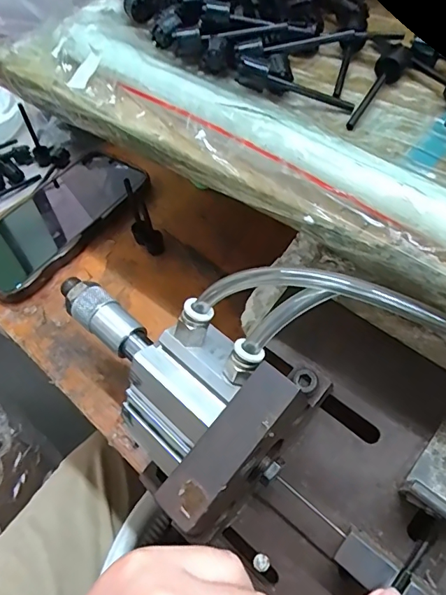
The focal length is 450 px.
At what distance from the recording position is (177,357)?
21.5 centimetres

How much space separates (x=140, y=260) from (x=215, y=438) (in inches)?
8.58

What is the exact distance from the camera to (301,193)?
20.2cm

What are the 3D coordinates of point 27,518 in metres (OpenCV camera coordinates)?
(-0.187, 0.211, 0.435)

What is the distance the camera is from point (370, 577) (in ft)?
0.602

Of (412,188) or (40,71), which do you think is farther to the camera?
(40,71)

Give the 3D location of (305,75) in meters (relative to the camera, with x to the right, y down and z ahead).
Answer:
(0.048, -0.128, 0.263)

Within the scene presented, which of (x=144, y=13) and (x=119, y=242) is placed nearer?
(x=144, y=13)

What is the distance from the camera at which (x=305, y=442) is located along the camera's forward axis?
0.237 metres

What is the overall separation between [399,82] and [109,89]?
165mm

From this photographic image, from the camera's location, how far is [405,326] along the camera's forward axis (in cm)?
26.2

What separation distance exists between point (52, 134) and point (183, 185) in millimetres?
146

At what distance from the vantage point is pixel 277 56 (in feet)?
0.807

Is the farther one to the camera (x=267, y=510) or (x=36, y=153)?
(x=36, y=153)

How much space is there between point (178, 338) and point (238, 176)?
8.2 centimetres

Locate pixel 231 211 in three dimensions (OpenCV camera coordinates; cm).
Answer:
(0.8, -7.5, 40.0)

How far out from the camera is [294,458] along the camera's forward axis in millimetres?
235

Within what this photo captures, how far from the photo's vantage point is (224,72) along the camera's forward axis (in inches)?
10.03

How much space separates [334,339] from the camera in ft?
0.860

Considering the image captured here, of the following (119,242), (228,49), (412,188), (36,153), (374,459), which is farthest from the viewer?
(36,153)

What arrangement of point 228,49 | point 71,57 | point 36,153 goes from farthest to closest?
point 36,153, point 71,57, point 228,49

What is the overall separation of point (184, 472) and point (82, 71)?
0.776 feet

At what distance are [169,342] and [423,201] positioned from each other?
0.411 feet
